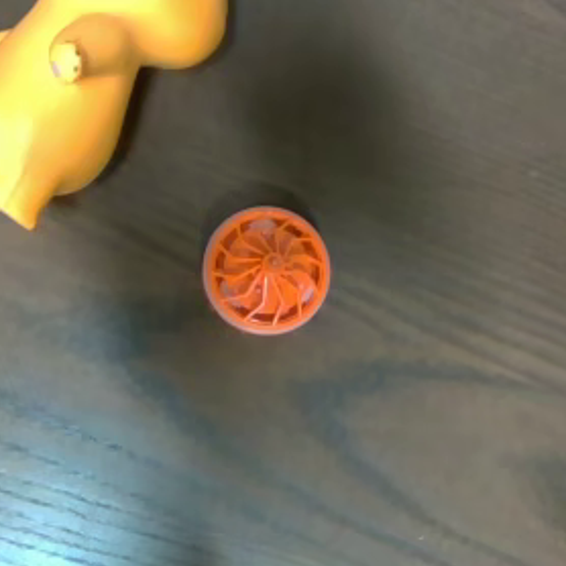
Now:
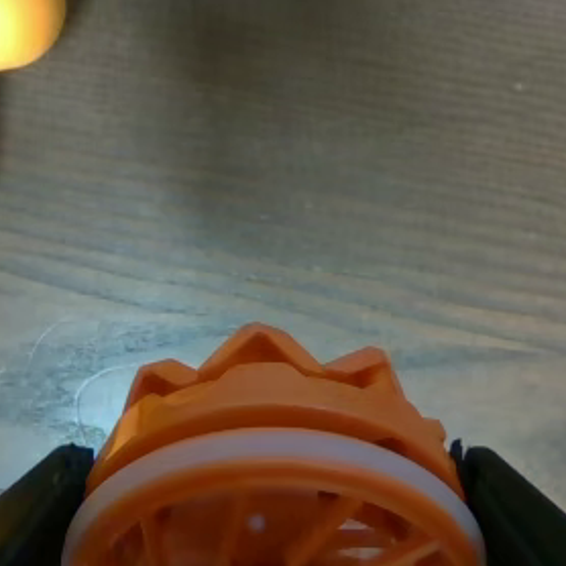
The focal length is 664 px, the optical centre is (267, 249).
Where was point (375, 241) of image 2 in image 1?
[414, 266]
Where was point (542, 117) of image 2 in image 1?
[549, 199]
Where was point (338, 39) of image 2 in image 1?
[405, 112]
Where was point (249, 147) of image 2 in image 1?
[327, 174]
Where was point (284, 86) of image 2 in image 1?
[360, 136]
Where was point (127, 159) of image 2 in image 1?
[232, 162]
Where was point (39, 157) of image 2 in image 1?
[164, 146]
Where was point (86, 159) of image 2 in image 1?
[200, 156]
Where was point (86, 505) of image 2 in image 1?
on the gripper
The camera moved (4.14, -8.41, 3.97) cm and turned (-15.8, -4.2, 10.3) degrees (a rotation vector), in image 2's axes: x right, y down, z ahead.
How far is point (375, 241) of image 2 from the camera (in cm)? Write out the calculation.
Same point in image 1: (414, 266)
Lens distortion: small
With the camera's turn undone = (414, 266) rotated by (15.8, 4.2, -10.3) degrees = (456, 45)
Disparity in y = 45 − 241 = -196 px
Pixels from centre = 45 − 249 = -204 px
Depth = (focal length × move down − pixels from centre × move ahead) ÷ disparity = (664 × (-8.41) − (-204) × 3.97) ÷ (-196) = (-5584.24 − (-809.88)) ÷ (-196) = -4774.36 ÷ (-196) = 24.4 cm
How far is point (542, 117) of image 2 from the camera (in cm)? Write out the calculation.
Same point in image 1: (549, 199)
Lens distortion: small
With the camera's turn undone = (549, 199) rotated by (15.8, 4.2, -10.3) degrees = (600, -61)
Disparity in y = -61 − 117 = -178 px
Pixels from centre = -61 − 249 = -310 px
Depth = (focal length × move down − pixels from centre × move ahead) ÷ disparity = (664 × (-8.41) − (-310) × 3.97) ÷ (-178) = (-5584.24 − (-1230.7)) ÷ (-178) = -4353.54 ÷ (-178) = 24.5 cm
